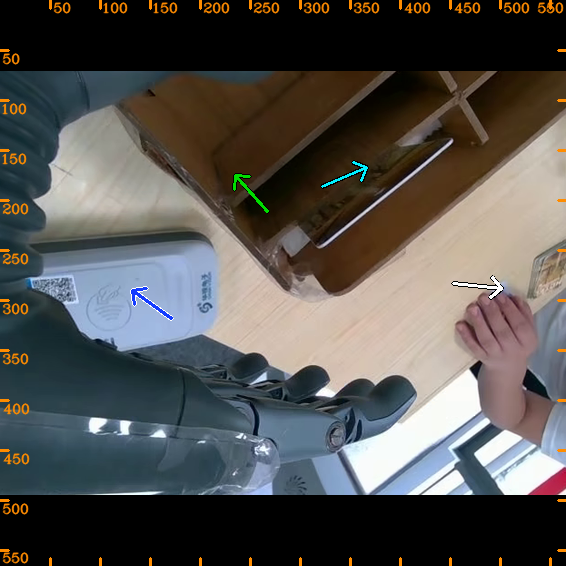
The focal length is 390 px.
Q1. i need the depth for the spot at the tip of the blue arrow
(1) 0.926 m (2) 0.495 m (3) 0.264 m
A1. 3

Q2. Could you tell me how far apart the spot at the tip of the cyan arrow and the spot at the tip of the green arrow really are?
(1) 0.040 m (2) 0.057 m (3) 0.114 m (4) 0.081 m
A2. 2

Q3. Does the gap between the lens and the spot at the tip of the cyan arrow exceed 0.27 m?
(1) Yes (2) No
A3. 2

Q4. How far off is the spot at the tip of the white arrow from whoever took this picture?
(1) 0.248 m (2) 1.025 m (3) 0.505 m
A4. 3

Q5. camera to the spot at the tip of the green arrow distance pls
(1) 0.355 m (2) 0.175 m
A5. 2

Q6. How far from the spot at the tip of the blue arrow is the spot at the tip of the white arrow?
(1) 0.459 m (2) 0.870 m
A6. 1

